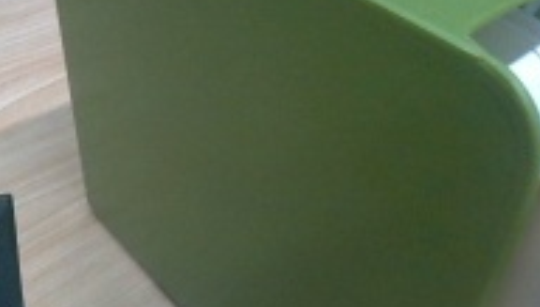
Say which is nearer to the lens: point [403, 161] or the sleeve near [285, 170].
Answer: point [403, 161]
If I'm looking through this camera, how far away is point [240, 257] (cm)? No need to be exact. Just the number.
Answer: 15
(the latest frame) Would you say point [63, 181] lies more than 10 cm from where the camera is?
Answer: Yes
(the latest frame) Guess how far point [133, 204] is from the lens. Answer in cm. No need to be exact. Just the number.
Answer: 19
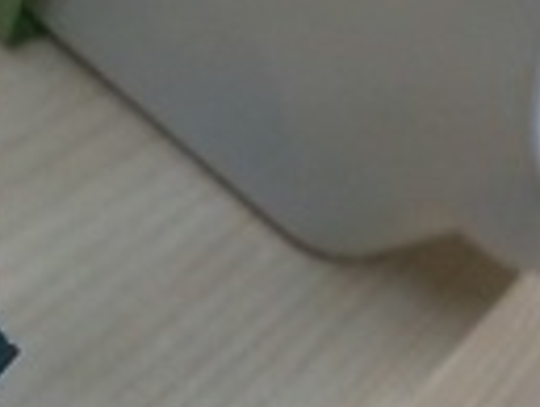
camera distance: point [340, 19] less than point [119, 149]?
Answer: Yes
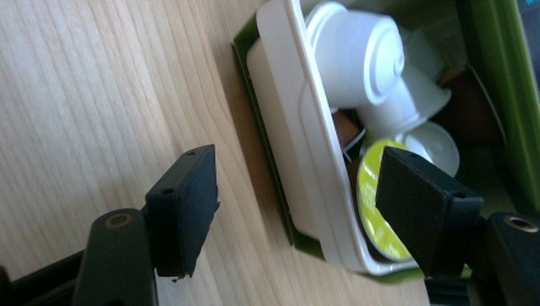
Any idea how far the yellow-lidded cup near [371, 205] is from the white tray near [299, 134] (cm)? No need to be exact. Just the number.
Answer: 4
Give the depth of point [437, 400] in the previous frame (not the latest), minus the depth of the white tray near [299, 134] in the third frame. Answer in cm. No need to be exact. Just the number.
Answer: 5
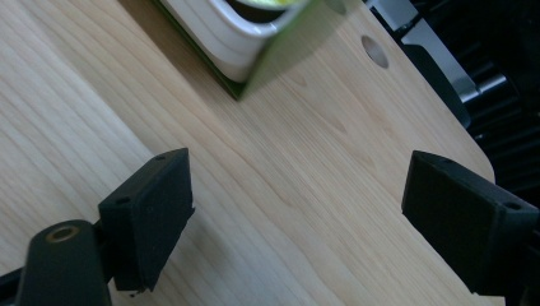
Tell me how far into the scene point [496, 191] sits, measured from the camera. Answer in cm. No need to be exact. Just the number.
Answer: 7
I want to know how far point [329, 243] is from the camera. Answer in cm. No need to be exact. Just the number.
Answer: 17
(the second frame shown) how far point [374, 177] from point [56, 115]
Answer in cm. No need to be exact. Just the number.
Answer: 8
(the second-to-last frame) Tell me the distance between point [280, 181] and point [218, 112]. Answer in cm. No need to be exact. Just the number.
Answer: 6
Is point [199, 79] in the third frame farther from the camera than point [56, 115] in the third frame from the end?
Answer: No
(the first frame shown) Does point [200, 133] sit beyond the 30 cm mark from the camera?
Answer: No
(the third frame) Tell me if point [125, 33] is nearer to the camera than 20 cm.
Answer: Yes
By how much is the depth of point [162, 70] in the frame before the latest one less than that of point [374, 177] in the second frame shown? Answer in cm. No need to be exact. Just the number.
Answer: 3
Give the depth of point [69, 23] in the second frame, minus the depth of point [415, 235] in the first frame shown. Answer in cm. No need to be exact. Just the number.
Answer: 10
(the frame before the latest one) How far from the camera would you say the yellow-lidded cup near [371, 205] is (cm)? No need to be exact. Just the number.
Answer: 11
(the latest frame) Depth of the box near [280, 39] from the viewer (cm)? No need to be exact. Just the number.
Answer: 11
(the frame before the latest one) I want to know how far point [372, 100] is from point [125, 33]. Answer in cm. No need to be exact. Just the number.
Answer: 11
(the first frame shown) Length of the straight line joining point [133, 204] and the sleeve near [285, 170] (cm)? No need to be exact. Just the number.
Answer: 8
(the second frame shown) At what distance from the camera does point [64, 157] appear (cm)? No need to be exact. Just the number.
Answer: 20
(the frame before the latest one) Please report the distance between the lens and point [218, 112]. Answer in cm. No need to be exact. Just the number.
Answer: 15
